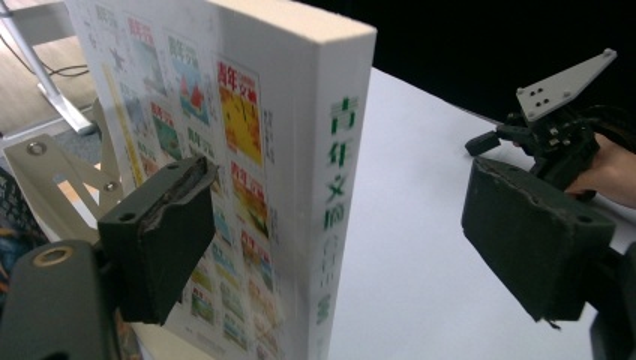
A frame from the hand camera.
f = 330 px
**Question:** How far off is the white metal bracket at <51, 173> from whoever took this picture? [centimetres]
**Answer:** 21.7

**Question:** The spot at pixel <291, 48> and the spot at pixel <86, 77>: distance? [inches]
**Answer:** 84.7

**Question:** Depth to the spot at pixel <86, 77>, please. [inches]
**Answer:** 68.8

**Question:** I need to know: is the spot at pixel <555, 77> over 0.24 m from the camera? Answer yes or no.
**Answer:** yes

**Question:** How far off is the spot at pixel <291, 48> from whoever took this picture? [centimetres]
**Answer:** 7.5

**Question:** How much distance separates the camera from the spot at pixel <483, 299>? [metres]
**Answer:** 0.305

